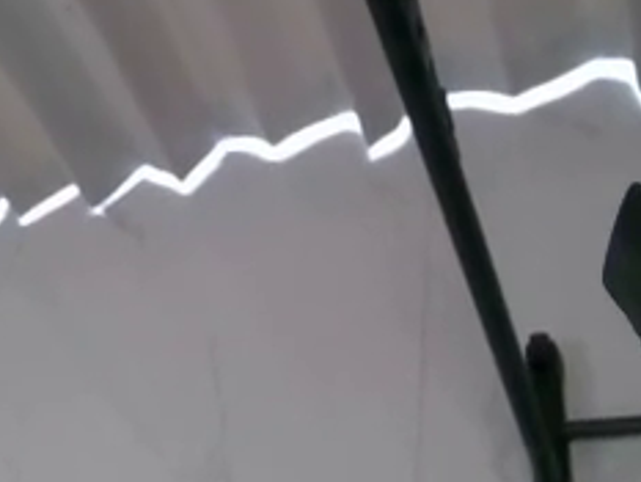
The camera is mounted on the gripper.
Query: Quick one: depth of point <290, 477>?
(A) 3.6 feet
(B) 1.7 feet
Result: (A) 3.6 feet
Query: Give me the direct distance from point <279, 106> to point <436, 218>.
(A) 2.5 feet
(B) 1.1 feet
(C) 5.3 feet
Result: (B) 1.1 feet
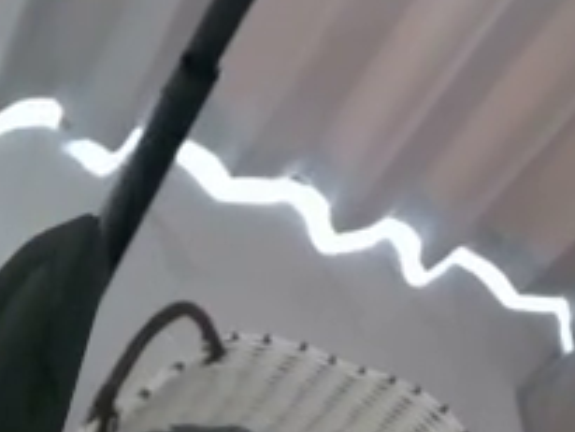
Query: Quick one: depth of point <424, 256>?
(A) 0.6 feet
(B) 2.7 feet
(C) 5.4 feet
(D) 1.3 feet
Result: (C) 5.4 feet
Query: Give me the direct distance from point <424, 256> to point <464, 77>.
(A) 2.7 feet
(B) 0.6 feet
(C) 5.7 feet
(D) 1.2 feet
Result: (D) 1.2 feet
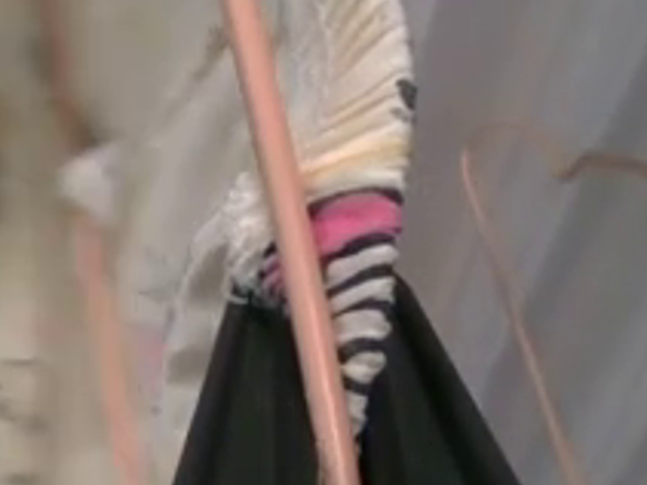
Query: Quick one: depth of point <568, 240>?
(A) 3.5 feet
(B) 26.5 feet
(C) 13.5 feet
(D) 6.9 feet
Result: (A) 3.5 feet
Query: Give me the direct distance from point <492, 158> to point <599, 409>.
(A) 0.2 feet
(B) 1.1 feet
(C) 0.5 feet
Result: (B) 1.1 feet
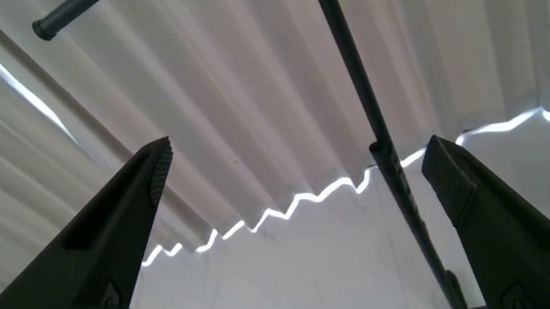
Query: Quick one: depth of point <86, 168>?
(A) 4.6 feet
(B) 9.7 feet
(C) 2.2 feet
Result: (A) 4.6 feet
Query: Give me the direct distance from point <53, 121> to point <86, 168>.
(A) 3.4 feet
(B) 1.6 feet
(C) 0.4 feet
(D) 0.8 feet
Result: (D) 0.8 feet
